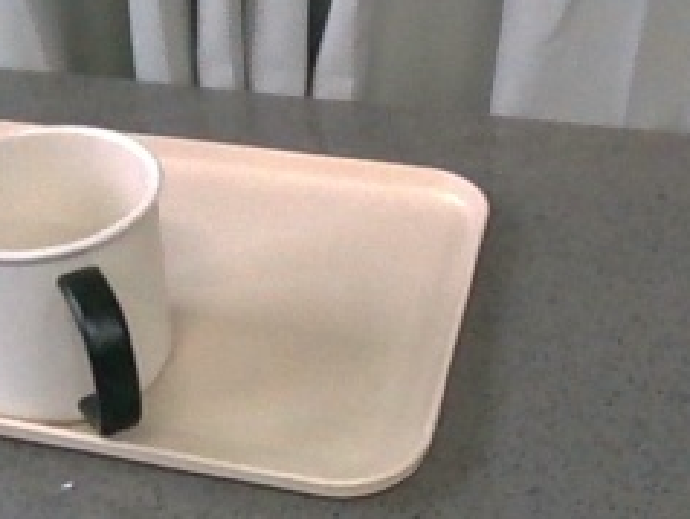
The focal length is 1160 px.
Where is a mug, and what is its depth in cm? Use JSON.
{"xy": [33, 221], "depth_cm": 48.3}
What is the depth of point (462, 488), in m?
0.423
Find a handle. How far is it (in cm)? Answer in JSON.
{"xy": [91, 300], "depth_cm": 39.8}
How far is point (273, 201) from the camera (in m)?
0.593
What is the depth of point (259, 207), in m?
0.587
